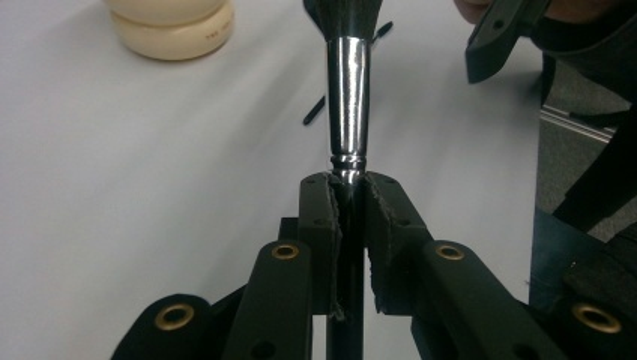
The spot at (179, 113) sits 25 cm from the camera.
From where the picture was taken, the spot at (153, 110) is about 25 cm away.
As the crow flies, the spot at (153, 110) to the spot at (179, 113) is 2 cm.
In this image, the depth of the spot at (389, 24) is roughly 34 cm.
The depth of the spot at (434, 35) is 34 cm.
In this image, the depth of the spot at (543, 303) is roughly 30 cm.
